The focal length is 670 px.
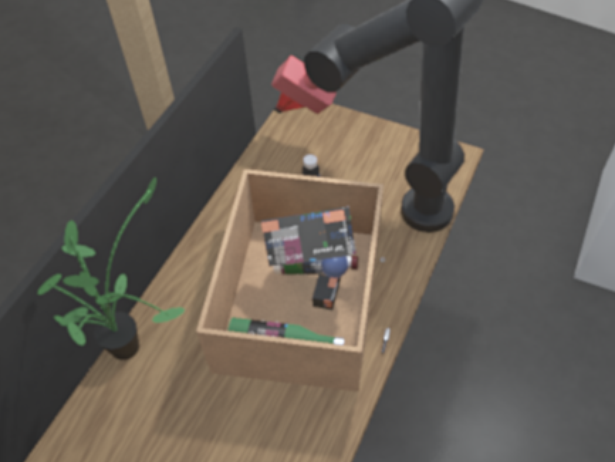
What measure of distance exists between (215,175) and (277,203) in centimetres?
44.9

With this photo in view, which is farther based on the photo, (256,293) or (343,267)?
(256,293)

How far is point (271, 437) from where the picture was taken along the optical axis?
125.4 centimetres

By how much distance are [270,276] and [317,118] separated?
51.4 centimetres

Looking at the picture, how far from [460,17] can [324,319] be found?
649 mm

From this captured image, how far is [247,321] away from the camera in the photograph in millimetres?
1343

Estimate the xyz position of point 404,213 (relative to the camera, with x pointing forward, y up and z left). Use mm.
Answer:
(1544, 40, -224)

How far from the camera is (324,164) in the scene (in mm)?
1685

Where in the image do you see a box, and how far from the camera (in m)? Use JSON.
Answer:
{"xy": [308, 236], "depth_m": 1.313}

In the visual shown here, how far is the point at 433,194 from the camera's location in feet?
4.704

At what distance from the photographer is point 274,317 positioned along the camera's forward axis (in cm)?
141.3

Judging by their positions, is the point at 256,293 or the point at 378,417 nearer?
the point at 256,293

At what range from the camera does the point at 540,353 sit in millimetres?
2365

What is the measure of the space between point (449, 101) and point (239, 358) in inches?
24.97

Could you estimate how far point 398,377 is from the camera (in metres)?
2.330

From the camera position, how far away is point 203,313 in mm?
1231

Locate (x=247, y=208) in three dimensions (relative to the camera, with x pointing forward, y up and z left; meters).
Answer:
(1.483, 0.049, 0.131)
